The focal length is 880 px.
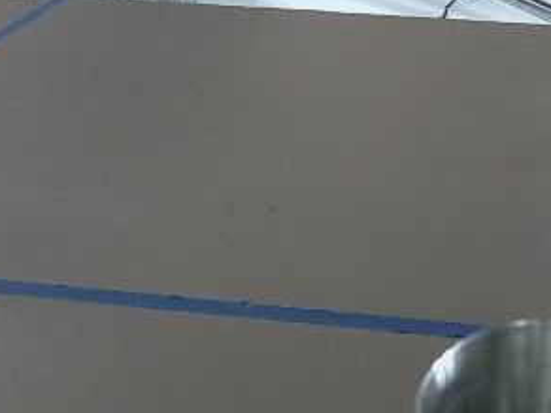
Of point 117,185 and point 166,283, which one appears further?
point 117,185

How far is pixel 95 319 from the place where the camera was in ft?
1.163

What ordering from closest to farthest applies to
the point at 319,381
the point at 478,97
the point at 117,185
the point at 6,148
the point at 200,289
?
the point at 319,381
the point at 200,289
the point at 117,185
the point at 6,148
the point at 478,97

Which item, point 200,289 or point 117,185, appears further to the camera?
point 117,185

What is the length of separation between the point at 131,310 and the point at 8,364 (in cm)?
5.0

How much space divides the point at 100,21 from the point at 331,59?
0.631 ft

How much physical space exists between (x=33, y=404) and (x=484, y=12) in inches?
33.35

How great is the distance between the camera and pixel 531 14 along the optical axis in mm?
941

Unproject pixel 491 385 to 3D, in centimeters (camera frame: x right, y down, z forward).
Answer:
(3.6, 3.0, 14.2)

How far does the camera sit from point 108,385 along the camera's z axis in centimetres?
31.9

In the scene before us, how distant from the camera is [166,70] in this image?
1.954ft

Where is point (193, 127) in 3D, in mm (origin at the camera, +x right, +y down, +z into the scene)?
(-46, -45, 514)

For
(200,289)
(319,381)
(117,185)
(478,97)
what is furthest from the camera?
(478,97)

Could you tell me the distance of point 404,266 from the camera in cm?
37.5

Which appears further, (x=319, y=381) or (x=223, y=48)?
(x=223, y=48)

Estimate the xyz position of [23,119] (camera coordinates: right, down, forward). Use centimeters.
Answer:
(-14.3, -4.9, 53.5)

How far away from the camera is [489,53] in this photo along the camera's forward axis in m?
0.606

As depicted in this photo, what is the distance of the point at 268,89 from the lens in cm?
56.3

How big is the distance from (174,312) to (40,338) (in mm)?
50

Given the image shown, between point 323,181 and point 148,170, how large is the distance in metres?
0.091

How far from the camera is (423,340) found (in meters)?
0.329

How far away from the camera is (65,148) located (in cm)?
49.8

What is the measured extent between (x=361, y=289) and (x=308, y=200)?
8.1 centimetres
